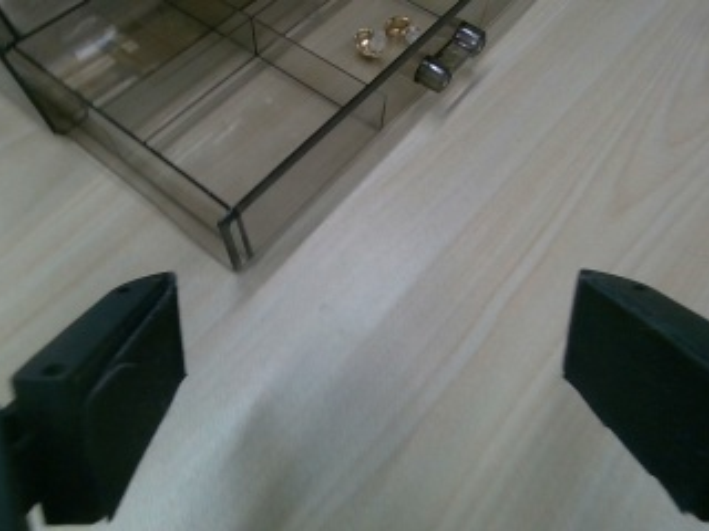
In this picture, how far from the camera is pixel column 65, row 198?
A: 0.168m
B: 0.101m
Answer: A
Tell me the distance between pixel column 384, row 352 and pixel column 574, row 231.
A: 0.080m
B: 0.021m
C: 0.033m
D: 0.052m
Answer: A
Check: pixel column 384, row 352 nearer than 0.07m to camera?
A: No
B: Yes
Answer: A
